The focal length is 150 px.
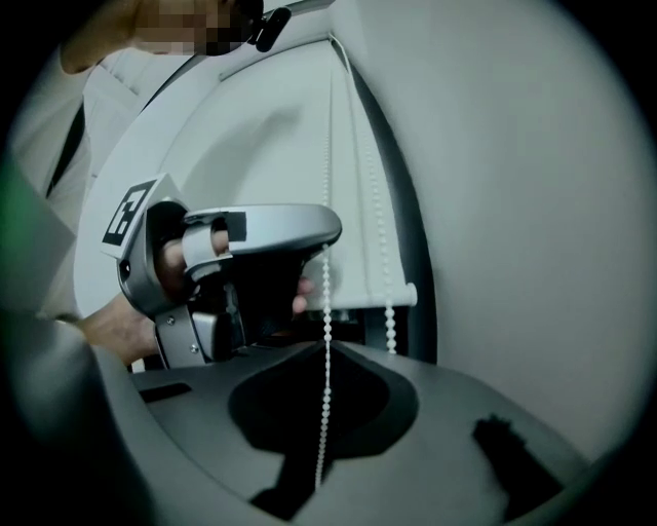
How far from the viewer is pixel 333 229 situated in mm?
108
